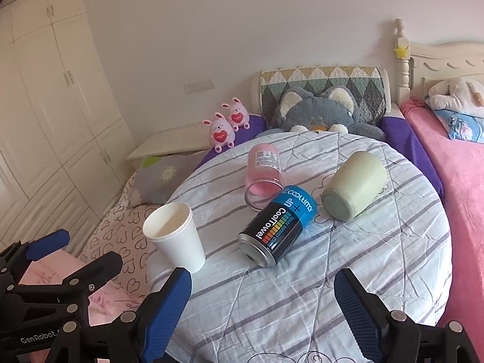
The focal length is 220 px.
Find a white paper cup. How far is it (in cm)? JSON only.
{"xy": [167, 221], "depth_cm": 30.9}
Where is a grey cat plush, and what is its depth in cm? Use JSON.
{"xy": [301, 111], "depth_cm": 98.0}
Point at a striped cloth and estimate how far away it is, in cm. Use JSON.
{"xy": [272, 329], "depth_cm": 24.1}
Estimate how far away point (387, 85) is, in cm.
88.7
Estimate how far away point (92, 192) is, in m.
1.551
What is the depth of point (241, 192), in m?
0.441
